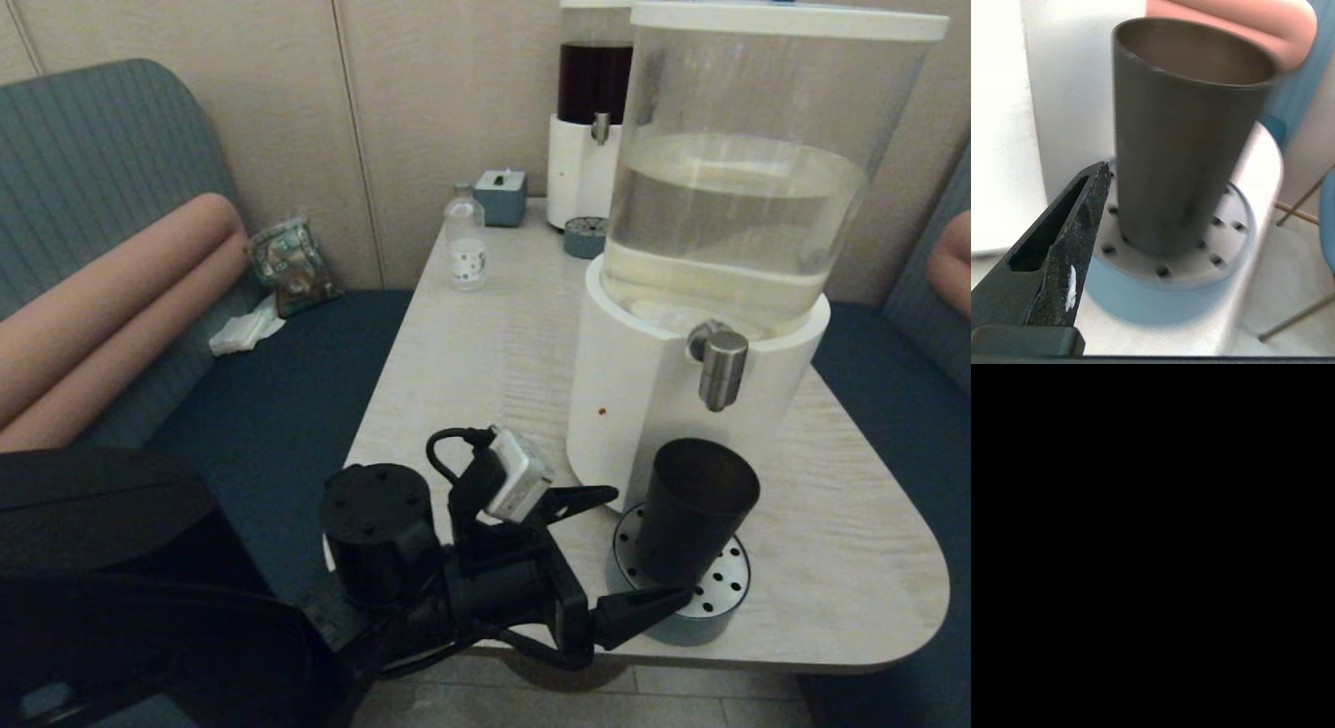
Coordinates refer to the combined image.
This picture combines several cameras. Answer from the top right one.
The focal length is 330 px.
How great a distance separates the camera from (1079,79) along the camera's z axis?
0.650 ft

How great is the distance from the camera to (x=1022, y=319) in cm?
7.6

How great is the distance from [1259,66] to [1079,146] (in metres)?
0.123

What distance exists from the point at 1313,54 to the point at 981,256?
106.9cm

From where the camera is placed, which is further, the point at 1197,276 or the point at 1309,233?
the point at 1309,233

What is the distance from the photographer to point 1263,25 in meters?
0.968

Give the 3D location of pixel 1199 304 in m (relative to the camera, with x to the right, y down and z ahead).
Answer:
(0.032, 0.083, 0.220)

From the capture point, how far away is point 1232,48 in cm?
17.7

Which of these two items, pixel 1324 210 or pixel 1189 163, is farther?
pixel 1324 210

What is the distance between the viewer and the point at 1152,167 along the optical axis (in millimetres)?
167

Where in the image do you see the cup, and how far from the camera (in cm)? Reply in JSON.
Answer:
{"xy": [1179, 141], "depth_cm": 15.0}

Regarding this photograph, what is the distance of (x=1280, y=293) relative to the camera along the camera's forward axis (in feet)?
3.659

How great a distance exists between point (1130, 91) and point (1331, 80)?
1112 millimetres

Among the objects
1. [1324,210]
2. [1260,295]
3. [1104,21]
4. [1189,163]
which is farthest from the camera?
[1260,295]

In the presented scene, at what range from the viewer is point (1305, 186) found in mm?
1306

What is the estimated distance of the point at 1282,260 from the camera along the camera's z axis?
1218 mm

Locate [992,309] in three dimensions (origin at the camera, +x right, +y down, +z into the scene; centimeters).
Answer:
(-3.5, 2.8, 7.9)

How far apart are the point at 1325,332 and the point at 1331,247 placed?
0.430m
